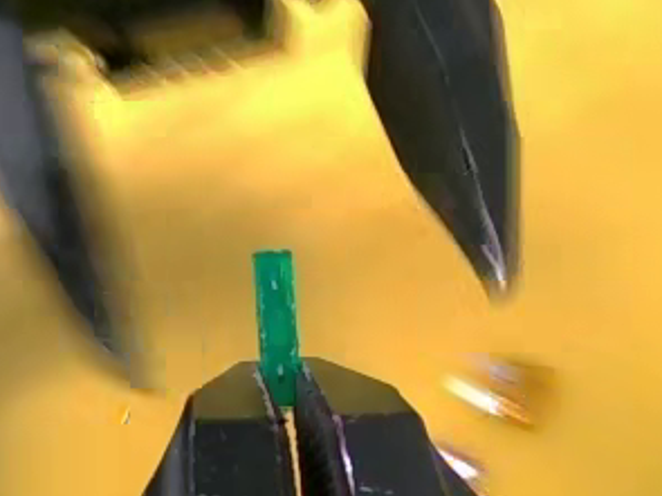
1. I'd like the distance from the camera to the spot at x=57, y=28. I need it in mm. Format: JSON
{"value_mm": 152}
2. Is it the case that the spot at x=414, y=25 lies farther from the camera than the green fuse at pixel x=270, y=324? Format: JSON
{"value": true}
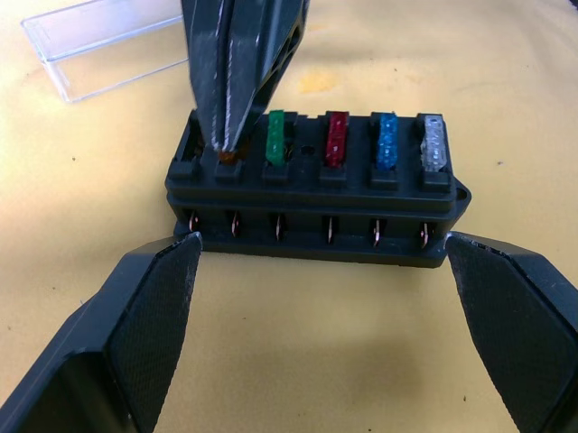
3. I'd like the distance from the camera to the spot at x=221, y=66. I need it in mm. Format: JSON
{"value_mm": 93}
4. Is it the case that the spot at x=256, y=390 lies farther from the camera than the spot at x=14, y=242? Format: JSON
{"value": false}
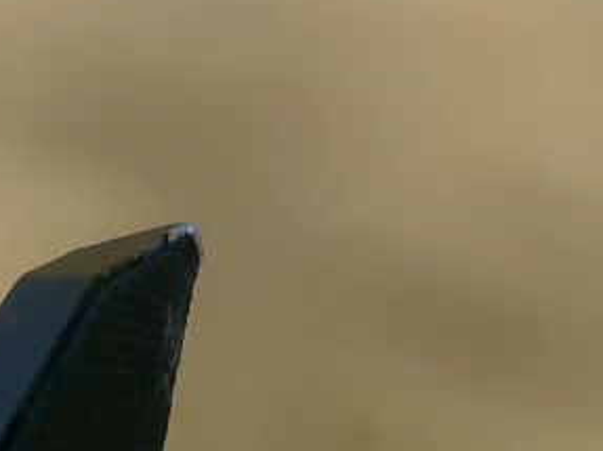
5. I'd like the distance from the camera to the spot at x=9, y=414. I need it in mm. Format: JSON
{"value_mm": 65}
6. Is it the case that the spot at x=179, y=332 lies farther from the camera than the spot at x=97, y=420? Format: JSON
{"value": true}
